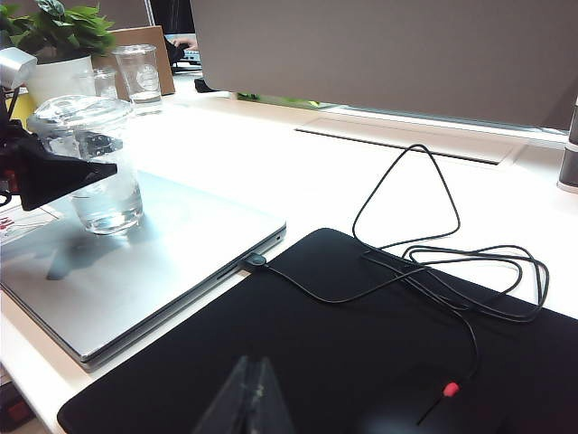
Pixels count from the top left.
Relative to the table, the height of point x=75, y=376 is 0 cm.
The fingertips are 16 cm off the table.
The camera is 23 cm above the table.
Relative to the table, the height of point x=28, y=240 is 2 cm.
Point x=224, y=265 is 2 cm above the table.
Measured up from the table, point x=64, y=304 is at 2 cm.
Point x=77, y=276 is 2 cm above the table.
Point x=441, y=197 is 0 cm above the table.
